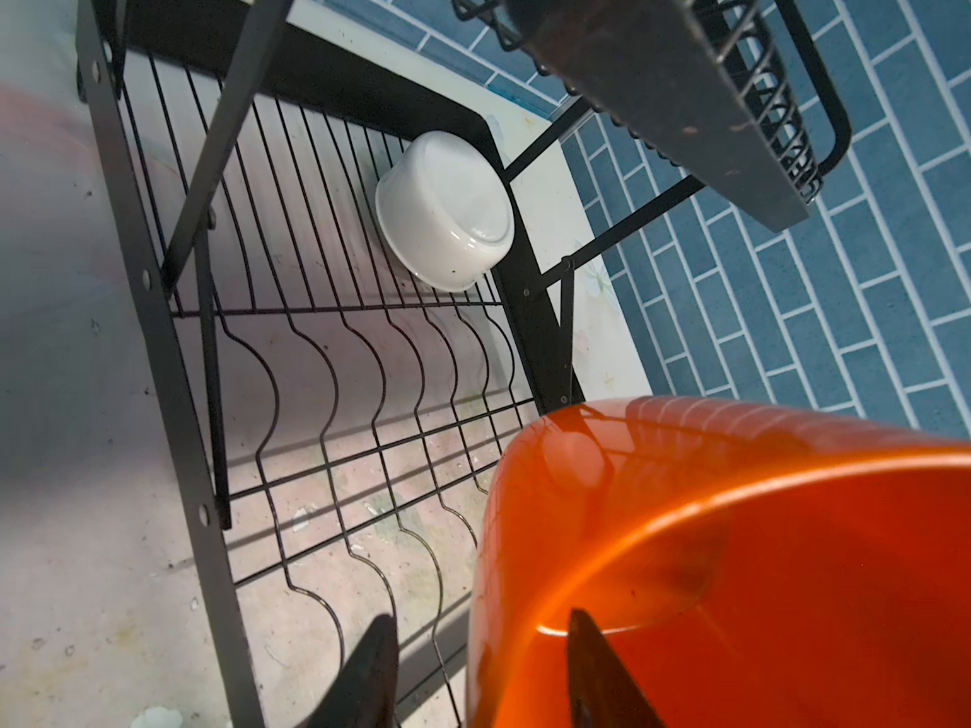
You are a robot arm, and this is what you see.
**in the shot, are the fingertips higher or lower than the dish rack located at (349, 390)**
Lower.

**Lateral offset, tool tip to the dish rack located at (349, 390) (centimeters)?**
8.6 centimeters left.

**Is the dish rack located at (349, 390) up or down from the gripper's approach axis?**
Down.

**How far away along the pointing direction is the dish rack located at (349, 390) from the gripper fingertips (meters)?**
About 0.183 meters.

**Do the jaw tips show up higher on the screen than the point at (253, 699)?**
Yes.

